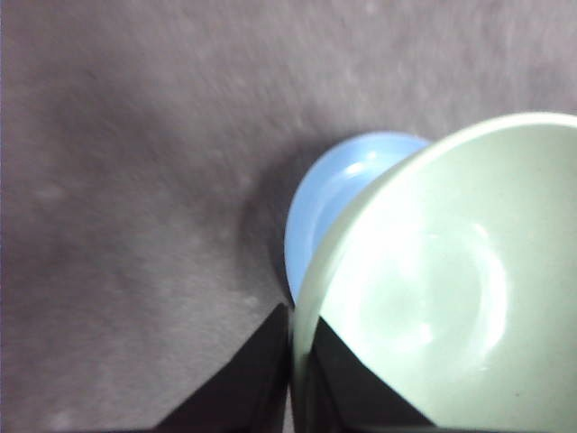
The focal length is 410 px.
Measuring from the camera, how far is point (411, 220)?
0.481 ft

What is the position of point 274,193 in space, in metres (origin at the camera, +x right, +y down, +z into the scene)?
(-0.016, -0.018, 0.316)

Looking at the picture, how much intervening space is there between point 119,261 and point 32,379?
80 millimetres

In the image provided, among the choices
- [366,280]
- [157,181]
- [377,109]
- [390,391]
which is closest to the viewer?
[390,391]

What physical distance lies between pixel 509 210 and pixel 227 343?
19.8 centimetres

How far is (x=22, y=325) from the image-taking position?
0.24 metres

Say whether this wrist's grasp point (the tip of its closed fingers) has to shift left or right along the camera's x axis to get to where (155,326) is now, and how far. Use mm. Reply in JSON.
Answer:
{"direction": "left", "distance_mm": 90}

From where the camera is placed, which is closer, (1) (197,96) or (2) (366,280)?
(2) (366,280)

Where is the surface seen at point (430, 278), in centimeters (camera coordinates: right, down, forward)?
(5.2, 2.3, 15.6)

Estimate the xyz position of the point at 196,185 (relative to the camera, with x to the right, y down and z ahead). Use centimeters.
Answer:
(-7.1, -2.3, 29.7)

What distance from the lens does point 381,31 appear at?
40.0cm

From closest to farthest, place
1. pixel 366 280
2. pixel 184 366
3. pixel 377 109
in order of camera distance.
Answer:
pixel 366 280, pixel 184 366, pixel 377 109

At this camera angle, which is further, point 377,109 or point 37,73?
point 377,109

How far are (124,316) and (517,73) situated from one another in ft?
1.50

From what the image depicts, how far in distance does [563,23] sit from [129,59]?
0.51 meters

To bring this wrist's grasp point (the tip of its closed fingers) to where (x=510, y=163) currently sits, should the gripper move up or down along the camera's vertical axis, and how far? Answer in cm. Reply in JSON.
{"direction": "up", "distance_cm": 4.6}

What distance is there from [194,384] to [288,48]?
278 millimetres

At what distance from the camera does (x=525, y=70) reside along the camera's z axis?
1.494 feet

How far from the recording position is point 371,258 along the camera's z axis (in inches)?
5.88

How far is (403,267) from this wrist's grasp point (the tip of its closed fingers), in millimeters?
51

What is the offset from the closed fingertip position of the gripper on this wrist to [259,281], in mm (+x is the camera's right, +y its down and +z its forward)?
(-27, 17, 171)

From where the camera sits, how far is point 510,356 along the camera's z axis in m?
0.16

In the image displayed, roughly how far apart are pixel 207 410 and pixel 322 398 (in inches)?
0.92

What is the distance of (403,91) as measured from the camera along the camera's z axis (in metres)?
0.39

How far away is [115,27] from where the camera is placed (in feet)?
1.01

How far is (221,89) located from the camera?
324mm
